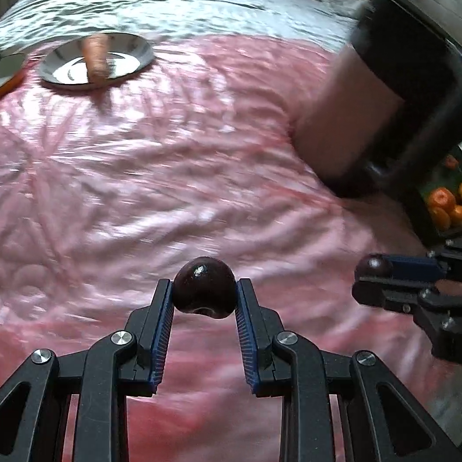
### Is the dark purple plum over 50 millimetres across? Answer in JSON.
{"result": false}

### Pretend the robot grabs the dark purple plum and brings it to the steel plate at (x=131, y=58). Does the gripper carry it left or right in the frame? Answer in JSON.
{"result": "left"}

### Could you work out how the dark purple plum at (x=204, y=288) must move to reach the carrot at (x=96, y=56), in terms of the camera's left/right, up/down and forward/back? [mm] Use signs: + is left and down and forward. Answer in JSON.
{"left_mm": 141, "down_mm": -243, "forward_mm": 187}

